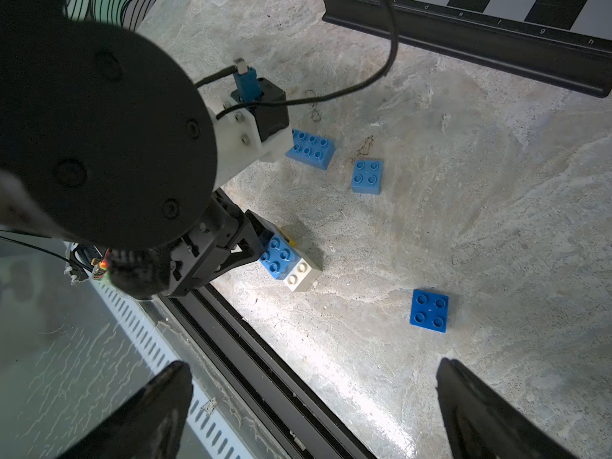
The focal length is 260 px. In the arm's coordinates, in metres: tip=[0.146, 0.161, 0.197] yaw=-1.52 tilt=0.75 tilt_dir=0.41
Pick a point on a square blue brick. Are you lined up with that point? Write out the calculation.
Square blue brick: at (429, 313)
Going straight down, the gripper lands at: (366, 320)
Gap right in the picture ≈ 0.061 m
Gap up in the picture ≈ 0.010 m
Picture right, in the arm's axes = (cos(yaw), sin(yaw)) = (cos(-1.52), sin(-1.52)) = (0.051, -0.999)
Picture up, in the arm's axes = (-sin(yaw), cos(yaw)) = (0.999, 0.051)
Move = gap right × picture right + gap up × picture up = 0.061 × (0.051, -0.999) + 0.010 × (0.999, 0.051) = (0.013, -0.060) m
New position = tip + move = (0.146, 0.161) + (0.013, -0.060) = (0.159, 0.101) m
Distance to move = √(0.013² + (-0.060)²) = 0.061 m
Lined up (within 0.02 m)? 0.061 ≥ 0.02, so no
